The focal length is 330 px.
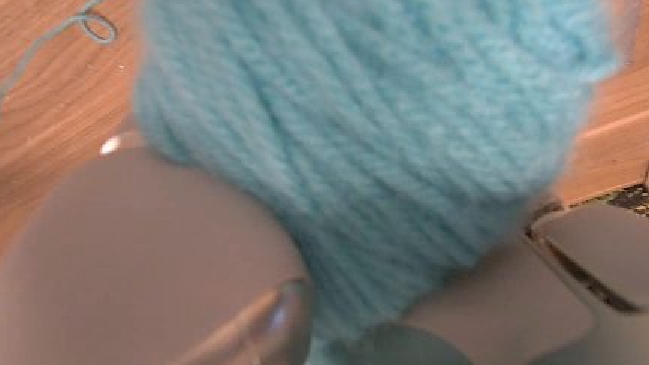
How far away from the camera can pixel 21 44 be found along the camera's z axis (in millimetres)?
354

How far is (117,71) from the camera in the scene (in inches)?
14.59

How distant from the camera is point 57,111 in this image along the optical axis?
41.4 cm

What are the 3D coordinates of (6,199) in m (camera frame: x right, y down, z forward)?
(-0.435, 0.022, 0.536)

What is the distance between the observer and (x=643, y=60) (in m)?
0.321

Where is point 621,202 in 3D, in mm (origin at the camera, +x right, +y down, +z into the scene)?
(494, 31, 483)

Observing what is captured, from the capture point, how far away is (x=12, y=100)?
1.333 feet

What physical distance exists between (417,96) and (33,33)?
412mm

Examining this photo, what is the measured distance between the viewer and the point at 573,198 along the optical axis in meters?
0.501

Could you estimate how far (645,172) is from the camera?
44.9 cm

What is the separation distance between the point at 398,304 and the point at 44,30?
410 mm

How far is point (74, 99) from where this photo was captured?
402mm

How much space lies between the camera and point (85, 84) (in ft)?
1.266

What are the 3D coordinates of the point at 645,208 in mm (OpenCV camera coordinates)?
(514, 39, 460)
